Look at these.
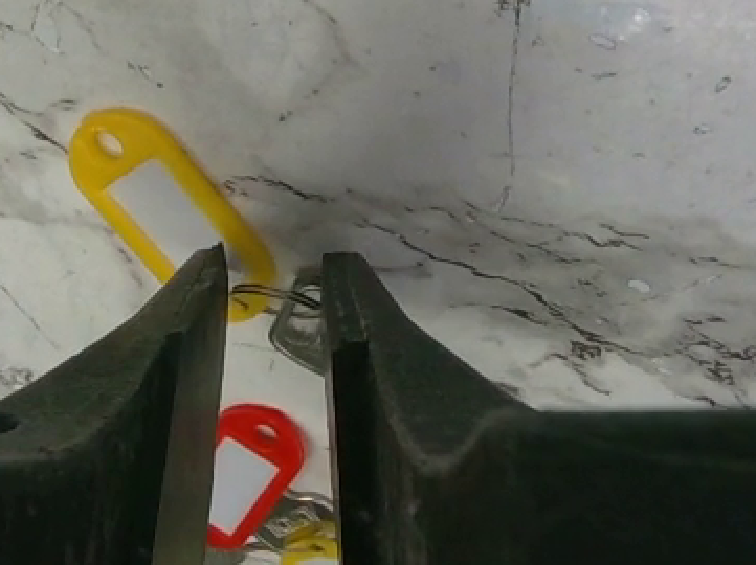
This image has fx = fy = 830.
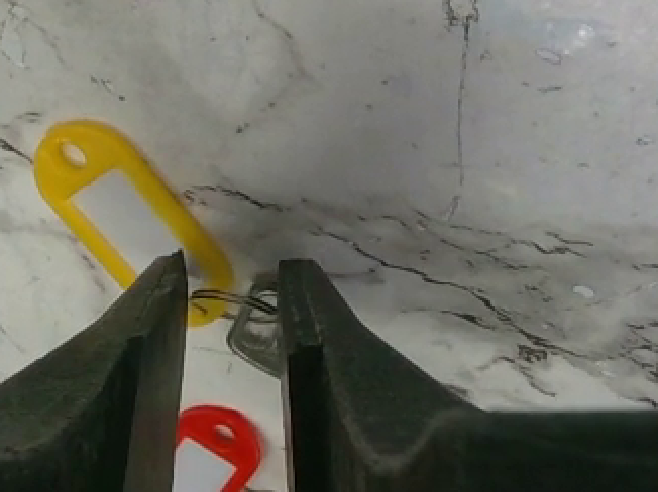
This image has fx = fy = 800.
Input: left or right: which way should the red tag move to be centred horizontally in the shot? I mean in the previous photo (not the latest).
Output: Right
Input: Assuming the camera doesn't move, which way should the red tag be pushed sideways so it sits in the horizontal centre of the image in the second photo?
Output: Right
